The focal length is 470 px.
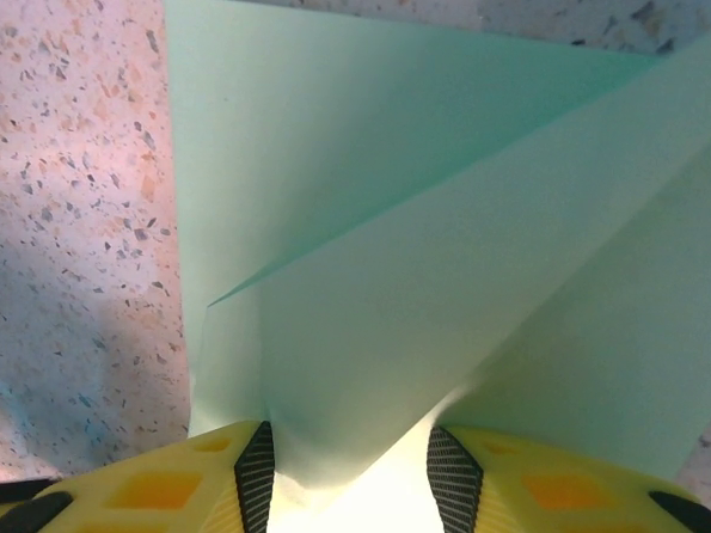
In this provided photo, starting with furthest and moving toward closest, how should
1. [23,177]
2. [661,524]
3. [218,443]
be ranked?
1. [23,177]
2. [218,443]
3. [661,524]

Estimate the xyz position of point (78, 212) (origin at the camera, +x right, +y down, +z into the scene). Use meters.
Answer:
(-0.063, -0.012, 0.104)

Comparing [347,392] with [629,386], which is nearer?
[629,386]

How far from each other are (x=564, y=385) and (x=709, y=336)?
2.1 cm

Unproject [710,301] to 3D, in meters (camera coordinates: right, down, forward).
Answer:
(0.048, 0.005, 0.063)

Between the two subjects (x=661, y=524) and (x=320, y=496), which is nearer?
(x=661, y=524)

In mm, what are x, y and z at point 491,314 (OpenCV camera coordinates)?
(22, 8, 74)

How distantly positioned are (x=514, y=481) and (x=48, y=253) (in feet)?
0.38

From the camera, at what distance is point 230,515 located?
0.07m

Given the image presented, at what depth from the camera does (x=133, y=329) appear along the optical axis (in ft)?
0.37

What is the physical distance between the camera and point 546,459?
7.2 cm

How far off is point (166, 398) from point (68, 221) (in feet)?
0.16

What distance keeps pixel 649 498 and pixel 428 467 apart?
1.61 inches

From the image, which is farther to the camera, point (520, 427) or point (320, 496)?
point (320, 496)

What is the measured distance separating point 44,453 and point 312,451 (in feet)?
0.38

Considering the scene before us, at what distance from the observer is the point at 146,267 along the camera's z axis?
103 millimetres

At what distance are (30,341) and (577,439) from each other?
0.14 metres

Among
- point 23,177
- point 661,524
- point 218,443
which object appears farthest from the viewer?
point 23,177

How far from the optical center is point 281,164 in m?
0.08

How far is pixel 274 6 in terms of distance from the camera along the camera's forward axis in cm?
6.9

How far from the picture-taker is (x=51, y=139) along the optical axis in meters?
0.10

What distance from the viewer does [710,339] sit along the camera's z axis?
0.07 m

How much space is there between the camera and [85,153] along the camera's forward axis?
0.10 metres
